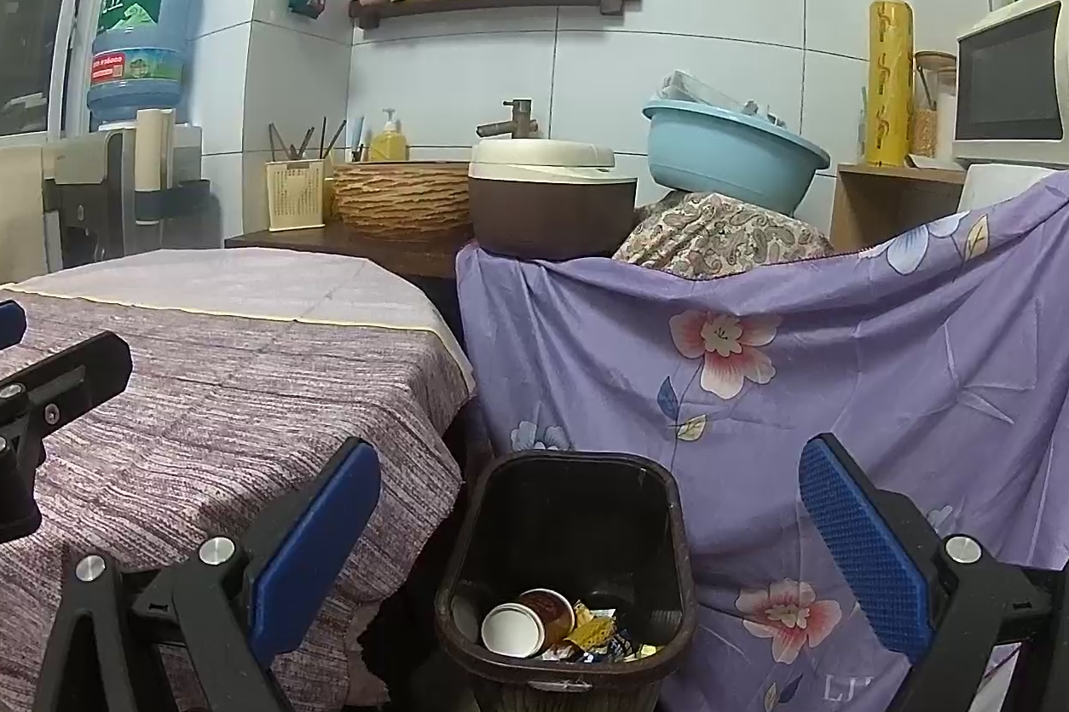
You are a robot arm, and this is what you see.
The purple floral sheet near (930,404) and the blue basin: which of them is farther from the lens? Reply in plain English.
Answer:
It would be the blue basin.
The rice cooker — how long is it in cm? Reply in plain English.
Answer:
It's 27.3 centimetres long.
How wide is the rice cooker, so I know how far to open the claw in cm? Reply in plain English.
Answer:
18.3 centimetres
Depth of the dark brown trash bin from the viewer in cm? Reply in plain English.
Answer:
About 29.7 centimetres from the camera.
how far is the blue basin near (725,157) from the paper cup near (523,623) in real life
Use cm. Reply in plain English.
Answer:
Estimated: 70.7 centimetres.
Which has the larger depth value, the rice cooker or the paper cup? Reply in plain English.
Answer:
The rice cooker lies farther out.
